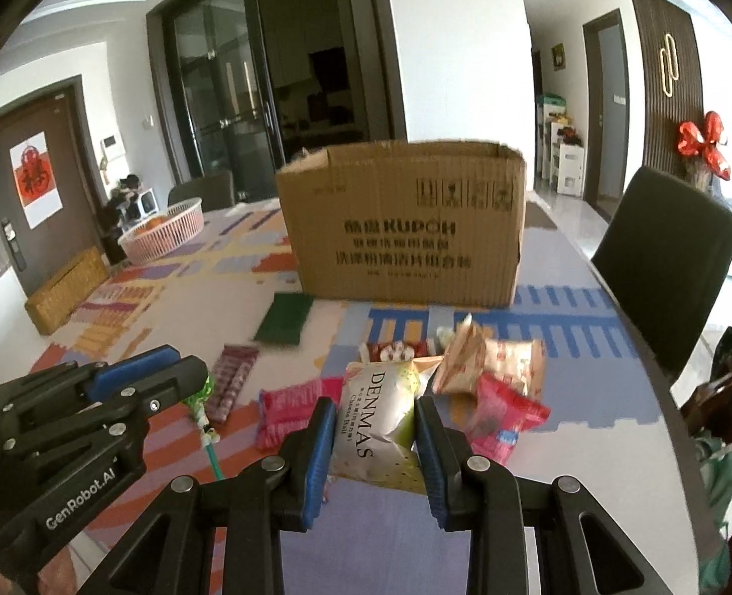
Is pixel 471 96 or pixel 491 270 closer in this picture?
pixel 491 270

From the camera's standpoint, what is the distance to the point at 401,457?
9.1 cm

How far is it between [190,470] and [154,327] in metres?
0.263

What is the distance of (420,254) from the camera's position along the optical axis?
28.5 cm

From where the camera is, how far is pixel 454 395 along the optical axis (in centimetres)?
22.2

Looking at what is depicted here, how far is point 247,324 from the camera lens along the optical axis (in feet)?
1.115

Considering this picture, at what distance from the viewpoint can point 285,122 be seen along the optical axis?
3.379 metres

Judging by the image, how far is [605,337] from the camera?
238mm

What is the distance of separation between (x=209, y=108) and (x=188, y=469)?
2072 millimetres

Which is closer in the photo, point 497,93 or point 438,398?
point 438,398

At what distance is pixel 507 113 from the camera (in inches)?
43.66

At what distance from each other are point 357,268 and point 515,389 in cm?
19.1

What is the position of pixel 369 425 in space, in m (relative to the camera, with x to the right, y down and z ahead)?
(0.001, 0.043, 0.099)

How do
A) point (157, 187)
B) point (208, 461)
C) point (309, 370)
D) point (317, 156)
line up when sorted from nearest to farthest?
1. point (208, 461)
2. point (309, 370)
3. point (317, 156)
4. point (157, 187)

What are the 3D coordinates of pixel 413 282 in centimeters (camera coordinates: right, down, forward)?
(4.7, -1.5, 30.6)

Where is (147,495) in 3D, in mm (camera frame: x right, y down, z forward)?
(-181, 155, 166)

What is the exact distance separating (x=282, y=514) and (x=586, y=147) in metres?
3.764

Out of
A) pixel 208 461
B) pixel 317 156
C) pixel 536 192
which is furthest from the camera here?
pixel 536 192

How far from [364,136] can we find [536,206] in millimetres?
1330

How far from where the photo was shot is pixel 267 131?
1.528 m

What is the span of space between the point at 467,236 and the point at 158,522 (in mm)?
276

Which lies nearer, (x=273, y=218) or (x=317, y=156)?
(x=317, y=156)

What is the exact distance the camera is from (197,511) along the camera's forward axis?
2.09 inches
